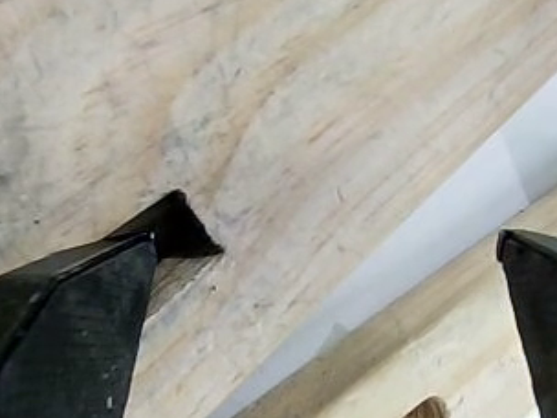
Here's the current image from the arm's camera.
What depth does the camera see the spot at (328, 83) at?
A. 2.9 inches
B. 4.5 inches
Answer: B.
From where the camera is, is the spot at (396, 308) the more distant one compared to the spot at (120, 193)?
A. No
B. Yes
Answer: B.
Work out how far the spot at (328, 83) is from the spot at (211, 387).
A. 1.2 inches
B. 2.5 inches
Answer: B.
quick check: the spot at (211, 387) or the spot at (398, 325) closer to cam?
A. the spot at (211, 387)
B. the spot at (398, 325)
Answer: A.
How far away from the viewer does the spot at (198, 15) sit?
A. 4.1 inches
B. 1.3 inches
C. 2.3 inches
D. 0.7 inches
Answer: A.
